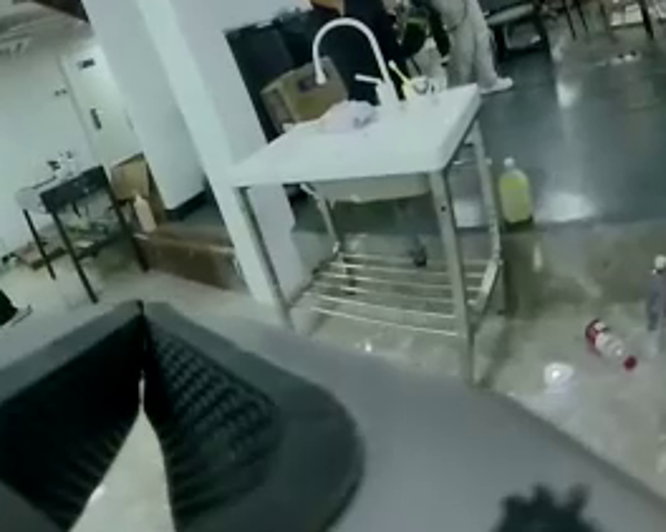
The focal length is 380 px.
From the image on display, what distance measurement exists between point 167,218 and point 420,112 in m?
1.736

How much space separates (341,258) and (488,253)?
551 mm

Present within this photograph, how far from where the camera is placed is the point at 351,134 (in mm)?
1121

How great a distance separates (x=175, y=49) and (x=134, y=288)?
4.955ft

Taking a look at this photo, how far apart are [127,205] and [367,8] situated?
1828 millimetres

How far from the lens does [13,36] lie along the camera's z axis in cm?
231.2

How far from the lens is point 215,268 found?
1924 mm

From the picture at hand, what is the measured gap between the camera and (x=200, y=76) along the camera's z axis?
1.226m

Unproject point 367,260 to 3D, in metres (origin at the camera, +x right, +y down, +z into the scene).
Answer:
(0.129, -0.019, 1.604)

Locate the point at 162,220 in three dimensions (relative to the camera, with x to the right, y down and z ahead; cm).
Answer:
(-102.4, -23.8, 223.6)

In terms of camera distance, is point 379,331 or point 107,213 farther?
point 107,213

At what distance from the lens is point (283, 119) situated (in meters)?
1.720

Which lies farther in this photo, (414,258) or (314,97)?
(314,97)

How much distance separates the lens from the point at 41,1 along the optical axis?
200.2cm

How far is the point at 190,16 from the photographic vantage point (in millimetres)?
1149

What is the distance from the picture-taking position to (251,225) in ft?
3.977

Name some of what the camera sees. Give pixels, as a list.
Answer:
- sink table (407, 134)
